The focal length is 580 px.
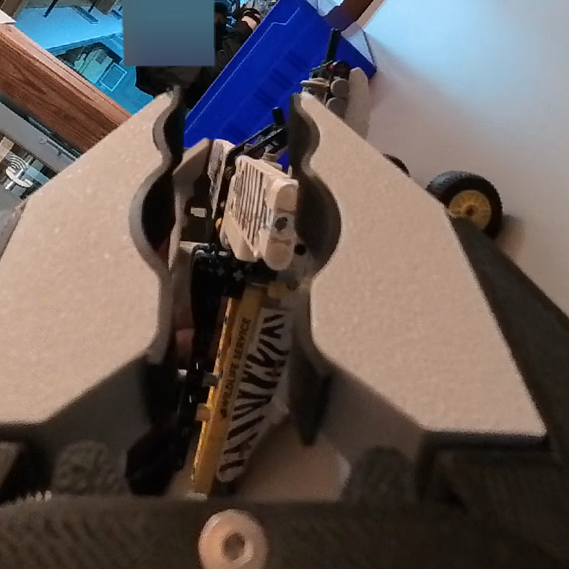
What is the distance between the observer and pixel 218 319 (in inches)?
10.64

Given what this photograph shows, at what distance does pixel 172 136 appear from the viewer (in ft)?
0.371

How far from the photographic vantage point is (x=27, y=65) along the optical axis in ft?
5.943

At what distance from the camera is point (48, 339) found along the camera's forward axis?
0.074 meters

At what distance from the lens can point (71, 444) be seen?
6.8 centimetres

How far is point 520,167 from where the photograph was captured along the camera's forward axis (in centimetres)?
25.2

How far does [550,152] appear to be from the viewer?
24.0 cm

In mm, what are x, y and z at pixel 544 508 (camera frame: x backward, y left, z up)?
(-65, -25, -20)

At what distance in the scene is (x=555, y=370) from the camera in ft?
0.251

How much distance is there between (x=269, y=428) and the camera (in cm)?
30.3

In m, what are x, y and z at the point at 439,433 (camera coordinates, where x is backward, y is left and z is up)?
(-0.070, -0.016, -0.015)
